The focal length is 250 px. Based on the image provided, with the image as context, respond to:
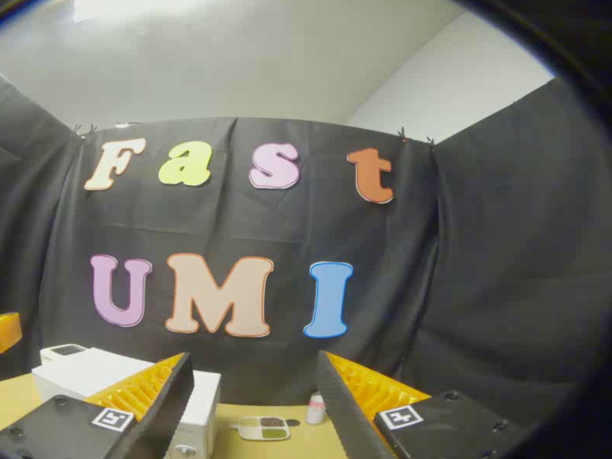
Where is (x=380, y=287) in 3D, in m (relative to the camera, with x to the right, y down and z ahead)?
(0.281, 0.231, 0.864)

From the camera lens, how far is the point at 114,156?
2.649ft

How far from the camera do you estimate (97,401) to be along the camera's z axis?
5.2 centimetres

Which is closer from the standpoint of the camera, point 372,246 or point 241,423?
point 241,423

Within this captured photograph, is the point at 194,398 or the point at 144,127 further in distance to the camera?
the point at 144,127

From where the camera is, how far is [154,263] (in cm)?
73.6

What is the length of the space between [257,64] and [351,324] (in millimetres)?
2082

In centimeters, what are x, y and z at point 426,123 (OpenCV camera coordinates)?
(73.4, -70.8, 122.0)

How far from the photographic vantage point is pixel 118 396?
0.063 meters

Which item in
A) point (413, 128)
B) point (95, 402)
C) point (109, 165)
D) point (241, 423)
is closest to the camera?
point (95, 402)

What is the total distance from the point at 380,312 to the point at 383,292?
0.080 meters

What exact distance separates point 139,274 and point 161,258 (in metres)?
0.108

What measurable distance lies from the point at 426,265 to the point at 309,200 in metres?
0.549

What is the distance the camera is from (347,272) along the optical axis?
85.9cm

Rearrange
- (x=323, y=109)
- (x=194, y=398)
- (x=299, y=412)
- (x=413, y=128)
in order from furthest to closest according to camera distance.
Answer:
(x=323, y=109) → (x=413, y=128) → (x=299, y=412) → (x=194, y=398)

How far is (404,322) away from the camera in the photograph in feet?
2.832

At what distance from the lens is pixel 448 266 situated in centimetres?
84.3

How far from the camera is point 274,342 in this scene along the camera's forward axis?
0.753 meters

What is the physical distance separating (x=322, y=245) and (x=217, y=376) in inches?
22.93

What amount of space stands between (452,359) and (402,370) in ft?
0.896

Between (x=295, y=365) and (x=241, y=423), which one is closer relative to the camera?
(x=241, y=423)

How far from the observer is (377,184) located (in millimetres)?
957

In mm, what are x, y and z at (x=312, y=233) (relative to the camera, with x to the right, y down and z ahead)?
(22, 15, 871)
